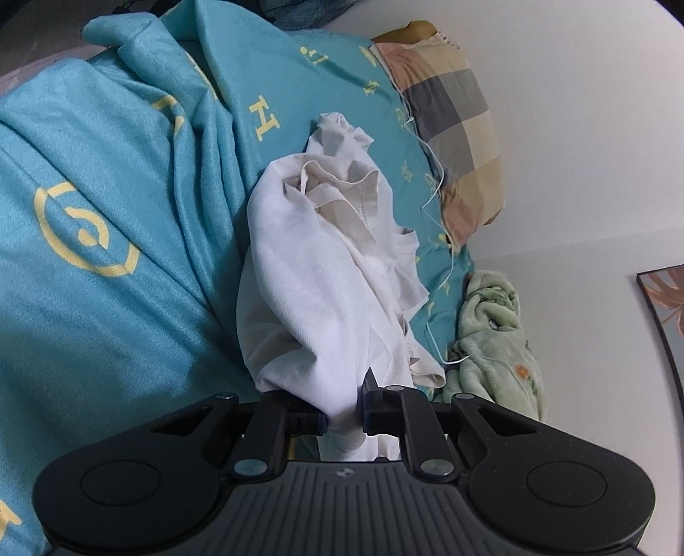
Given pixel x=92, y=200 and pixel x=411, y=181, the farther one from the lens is pixel x=411, y=181.
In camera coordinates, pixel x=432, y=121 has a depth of 81.5 centimeters.
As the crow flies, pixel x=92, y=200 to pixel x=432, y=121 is 92.0 centimeters.
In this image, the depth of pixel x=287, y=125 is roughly 30.1 centimeters.
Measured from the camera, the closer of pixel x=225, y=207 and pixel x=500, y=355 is pixel x=225, y=207.
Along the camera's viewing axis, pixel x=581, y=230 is 117.7 centimeters out.
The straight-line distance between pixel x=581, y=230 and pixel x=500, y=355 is 101.9 centimeters.
